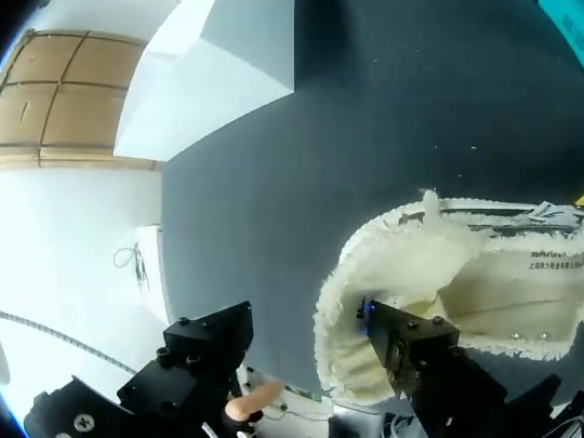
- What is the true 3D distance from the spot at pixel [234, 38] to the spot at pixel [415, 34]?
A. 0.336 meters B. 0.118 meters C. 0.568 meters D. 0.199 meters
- D
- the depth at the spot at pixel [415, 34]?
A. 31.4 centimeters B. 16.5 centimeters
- B
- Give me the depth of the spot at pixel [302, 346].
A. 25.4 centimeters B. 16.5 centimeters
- A
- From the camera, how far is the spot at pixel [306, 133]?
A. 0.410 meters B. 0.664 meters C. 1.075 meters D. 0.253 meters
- D
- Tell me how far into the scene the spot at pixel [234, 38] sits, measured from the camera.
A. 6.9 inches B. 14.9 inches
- A
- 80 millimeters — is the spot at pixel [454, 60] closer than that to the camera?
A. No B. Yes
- A
